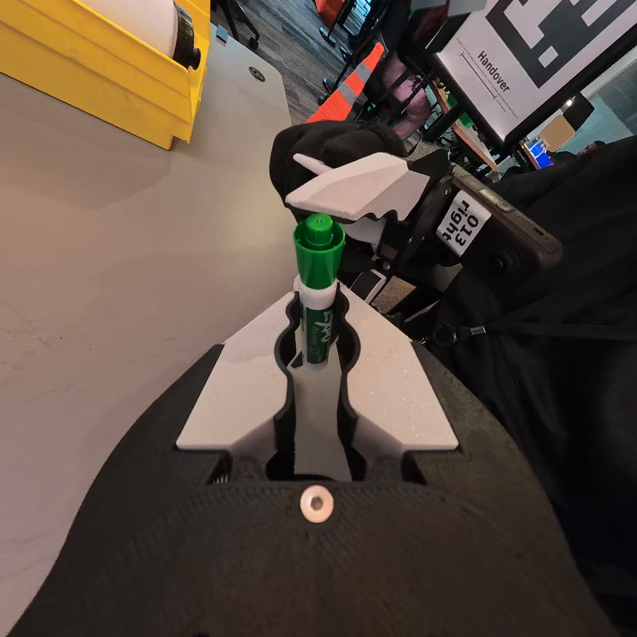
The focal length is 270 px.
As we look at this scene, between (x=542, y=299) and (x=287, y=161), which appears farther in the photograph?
(x=542, y=299)

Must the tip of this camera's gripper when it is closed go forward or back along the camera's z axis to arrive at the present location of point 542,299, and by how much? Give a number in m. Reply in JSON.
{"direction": "forward", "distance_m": 0.142}

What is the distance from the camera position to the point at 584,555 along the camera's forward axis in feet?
0.796

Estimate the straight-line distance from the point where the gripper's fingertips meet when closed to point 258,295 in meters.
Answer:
0.186

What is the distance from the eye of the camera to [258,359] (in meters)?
0.088

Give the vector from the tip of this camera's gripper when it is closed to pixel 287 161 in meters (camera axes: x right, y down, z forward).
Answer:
(-0.021, -0.089, 0.026)

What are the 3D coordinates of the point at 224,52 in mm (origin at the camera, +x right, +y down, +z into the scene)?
(-173, -491, 494)

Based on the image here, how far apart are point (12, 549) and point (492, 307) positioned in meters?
0.450

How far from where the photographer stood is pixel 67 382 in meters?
0.195

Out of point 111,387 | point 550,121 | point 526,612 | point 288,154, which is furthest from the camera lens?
point 550,121

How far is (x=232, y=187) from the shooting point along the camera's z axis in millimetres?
370

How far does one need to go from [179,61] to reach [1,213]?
245 mm

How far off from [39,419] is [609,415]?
0.439 meters

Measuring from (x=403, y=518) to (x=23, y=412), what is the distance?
9.79 inches

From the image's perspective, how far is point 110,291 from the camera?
23.4 cm

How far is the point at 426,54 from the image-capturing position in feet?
1.680

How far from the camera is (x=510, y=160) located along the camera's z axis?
337.6cm

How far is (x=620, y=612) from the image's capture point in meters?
0.232

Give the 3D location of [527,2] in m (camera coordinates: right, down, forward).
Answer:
(0.329, -0.497, 0.420)

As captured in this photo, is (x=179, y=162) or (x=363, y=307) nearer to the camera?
(x=363, y=307)

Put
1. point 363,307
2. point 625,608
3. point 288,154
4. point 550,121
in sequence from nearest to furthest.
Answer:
point 363,307
point 288,154
point 625,608
point 550,121

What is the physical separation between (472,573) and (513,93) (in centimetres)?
70.0

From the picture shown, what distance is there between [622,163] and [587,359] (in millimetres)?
214

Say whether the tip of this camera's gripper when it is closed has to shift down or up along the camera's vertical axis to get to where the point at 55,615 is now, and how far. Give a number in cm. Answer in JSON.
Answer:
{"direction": "down", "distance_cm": 6.0}

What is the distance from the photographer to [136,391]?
0.710ft

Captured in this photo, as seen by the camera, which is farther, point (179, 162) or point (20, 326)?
point (179, 162)

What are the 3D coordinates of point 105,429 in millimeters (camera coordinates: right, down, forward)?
(-156, 81, 197)
